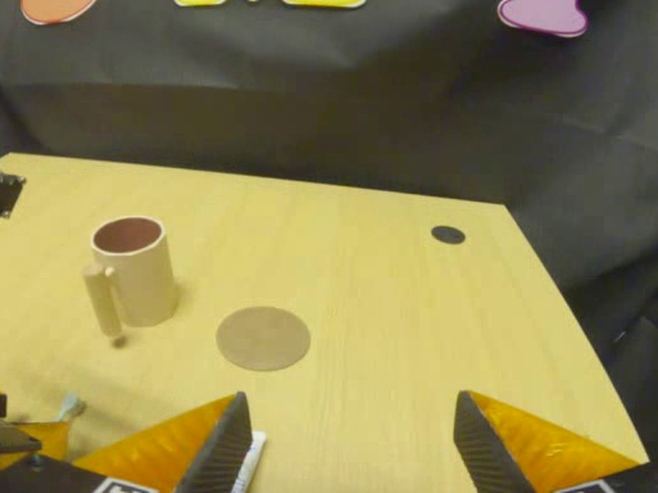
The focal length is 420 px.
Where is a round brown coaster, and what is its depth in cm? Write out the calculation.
Position in the image: (263, 338)
Opposite edges: (217, 338), (309, 338)
Size in the image = 309 − 217 = 92 px
Actual size ≈ 8.7 cm
Depth = focal length × actual size / size in the image = 420 × 8.7 / 92 = 39.7 cm
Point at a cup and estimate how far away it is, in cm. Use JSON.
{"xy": [127, 277], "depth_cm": 33.9}
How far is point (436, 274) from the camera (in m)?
0.51
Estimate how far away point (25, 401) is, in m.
0.26
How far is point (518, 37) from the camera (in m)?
0.54
